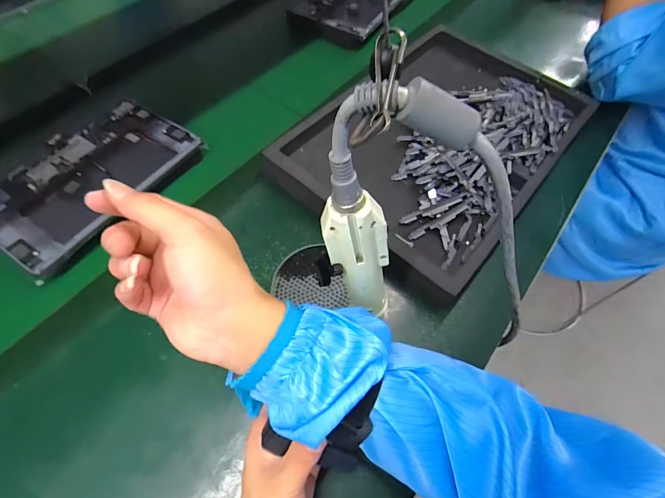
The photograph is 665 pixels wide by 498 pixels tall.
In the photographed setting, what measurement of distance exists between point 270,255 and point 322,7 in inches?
20.86

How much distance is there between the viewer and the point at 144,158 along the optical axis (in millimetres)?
473

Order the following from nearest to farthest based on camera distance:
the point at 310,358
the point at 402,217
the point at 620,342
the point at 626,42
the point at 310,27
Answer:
the point at 310,358, the point at 402,217, the point at 626,42, the point at 310,27, the point at 620,342

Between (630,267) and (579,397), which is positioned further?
(579,397)

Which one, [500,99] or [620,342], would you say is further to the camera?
[620,342]

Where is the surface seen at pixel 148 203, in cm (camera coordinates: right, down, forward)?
(-10.5, -2.6, 20.1)

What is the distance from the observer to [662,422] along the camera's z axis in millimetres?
985

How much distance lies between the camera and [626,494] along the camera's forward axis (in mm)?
178

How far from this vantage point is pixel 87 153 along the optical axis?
476 mm

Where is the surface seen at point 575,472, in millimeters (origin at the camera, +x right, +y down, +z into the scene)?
(141, 130, 206)

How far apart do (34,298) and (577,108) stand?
783mm

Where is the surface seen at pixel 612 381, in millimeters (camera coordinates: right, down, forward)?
(841, 399, 1062)

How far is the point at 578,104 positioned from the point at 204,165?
1.864ft

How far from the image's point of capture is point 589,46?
544 mm

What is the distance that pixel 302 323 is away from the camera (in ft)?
0.710

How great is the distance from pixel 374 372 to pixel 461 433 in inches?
2.82

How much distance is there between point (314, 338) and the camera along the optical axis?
21.4cm

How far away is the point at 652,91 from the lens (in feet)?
1.570

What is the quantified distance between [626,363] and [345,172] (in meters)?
1.238

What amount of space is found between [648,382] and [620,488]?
1126mm

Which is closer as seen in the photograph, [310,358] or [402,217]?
[310,358]

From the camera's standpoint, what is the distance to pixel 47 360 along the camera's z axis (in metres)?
0.347

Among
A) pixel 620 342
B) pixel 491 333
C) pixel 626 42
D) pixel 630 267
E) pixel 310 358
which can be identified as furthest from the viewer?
pixel 620 342
